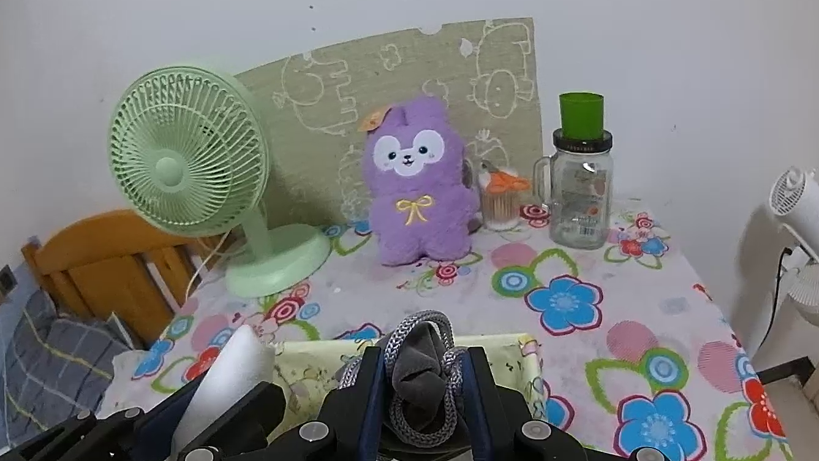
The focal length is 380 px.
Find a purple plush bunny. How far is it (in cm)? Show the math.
Position in the image: (424, 207)
Opposite edges: (369, 187), (462, 175)
Size in pixels = √((462 − 369)² + (187 − 175)²) = 94 px
Real size ≈ 12.0 cm
Distance from the camera = focal length × real size / size in pixels = 380 × 12.0 / 94 = 48.5 cm
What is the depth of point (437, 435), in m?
0.115
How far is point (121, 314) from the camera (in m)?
0.792
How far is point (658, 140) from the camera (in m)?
0.487
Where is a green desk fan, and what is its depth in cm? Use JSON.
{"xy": [188, 152], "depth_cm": 32.6}
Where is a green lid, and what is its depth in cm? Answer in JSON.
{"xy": [580, 108], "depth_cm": 36.0}
